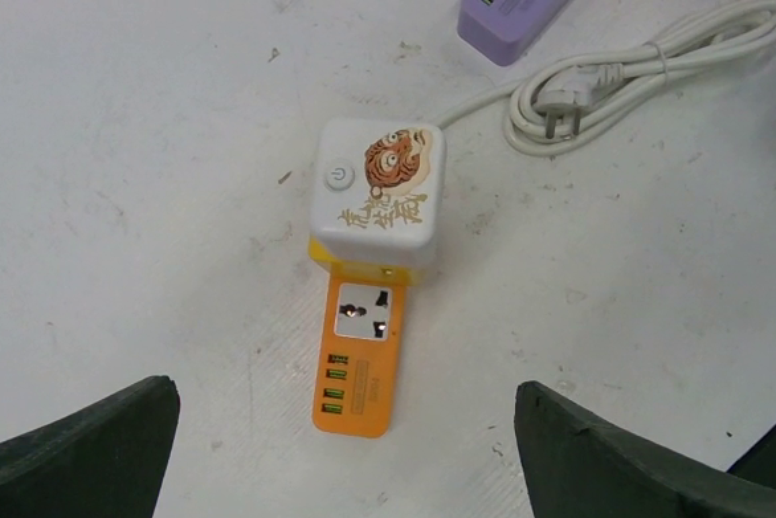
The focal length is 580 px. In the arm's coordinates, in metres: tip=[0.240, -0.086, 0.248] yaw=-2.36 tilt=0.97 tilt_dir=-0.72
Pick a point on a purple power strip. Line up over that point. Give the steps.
Purple power strip: pixel (493, 36)
Going straight down, the gripper lands at: (389, 378)
Offset right in the picture ~ 0.066 m
Offset up in the picture ~ 0.222 m
Picture right, in the arm's axes = (cos(yaw), sin(yaw)) = (cos(-2.36), sin(-2.36)) = (-0.710, -0.704)
Picture up, in the arm's axes = (-sin(yaw), cos(yaw)) = (0.704, -0.710)
Move = offset right * picture right + offset up * picture up = 0.066 * (-0.710, -0.704) + 0.222 * (0.704, -0.710) = (0.109, -0.204) m
Target = tip + move = (0.240, -0.086) + (0.109, -0.204) = (0.349, -0.290) m
Length of the move = sqrt(0.109**2 + (-0.204)**2) = 0.231 m
Lined up before moving (within 0.02 m)? 0.231 >= 0.02, so no
